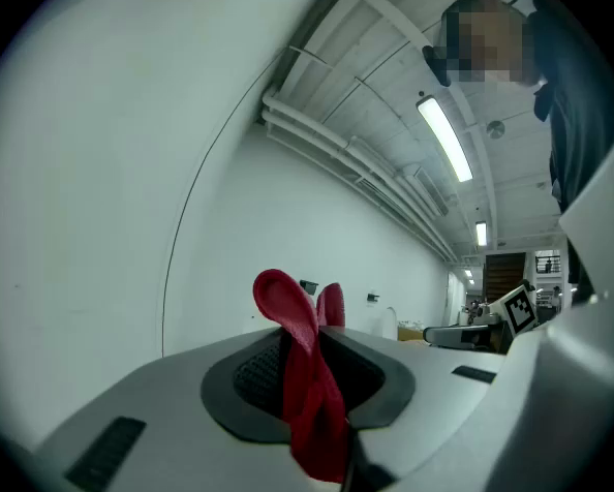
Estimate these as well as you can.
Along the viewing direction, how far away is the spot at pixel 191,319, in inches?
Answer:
The spot at pixel 191,319 sits about 41.3 inches away.
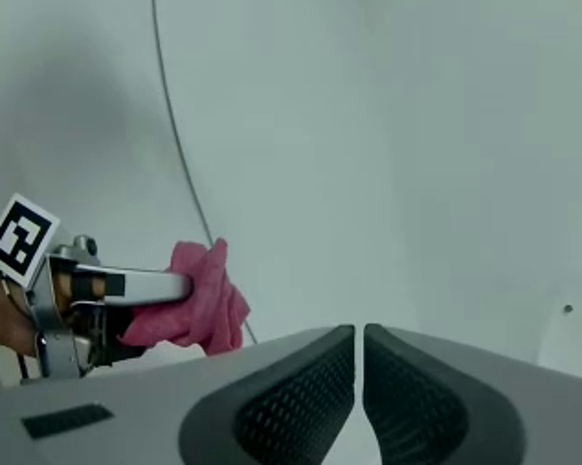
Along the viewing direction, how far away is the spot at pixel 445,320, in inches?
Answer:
The spot at pixel 445,320 sits about 36.5 inches away.
